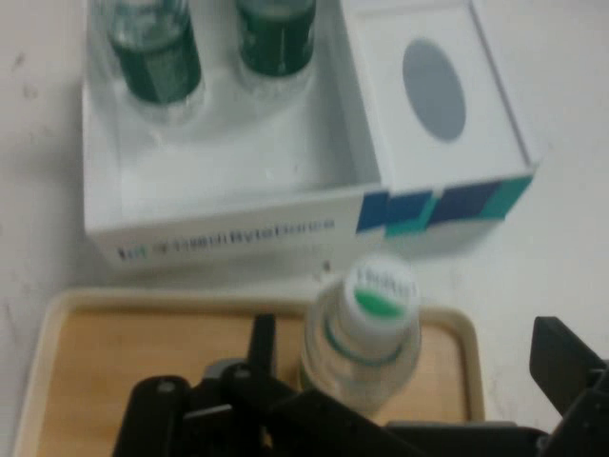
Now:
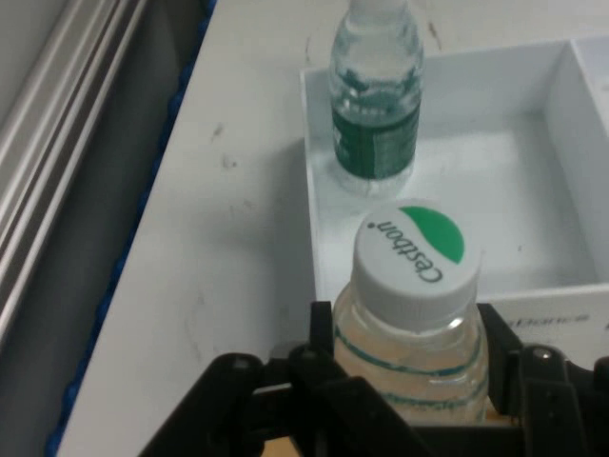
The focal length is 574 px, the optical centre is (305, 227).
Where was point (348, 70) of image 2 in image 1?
out of view
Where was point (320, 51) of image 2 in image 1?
out of view
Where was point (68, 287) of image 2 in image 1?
out of view
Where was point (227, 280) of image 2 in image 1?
[26, 206]
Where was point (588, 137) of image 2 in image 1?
[346, 64]
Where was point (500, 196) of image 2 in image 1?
[284, 120]
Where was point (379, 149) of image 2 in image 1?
[155, 74]
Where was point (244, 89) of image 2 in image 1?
[47, 18]
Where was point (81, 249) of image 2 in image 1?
out of view
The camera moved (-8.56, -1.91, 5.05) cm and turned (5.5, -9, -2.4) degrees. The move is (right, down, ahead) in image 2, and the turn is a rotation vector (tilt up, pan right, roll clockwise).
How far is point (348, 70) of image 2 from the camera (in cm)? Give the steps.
Same point in image 1: out of view, so can't triangulate
Estimated depth ~ 33.7 cm
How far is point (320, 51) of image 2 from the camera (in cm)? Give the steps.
Same point in image 1: out of view, so can't triangulate
Estimated depth ~ 54.1 cm
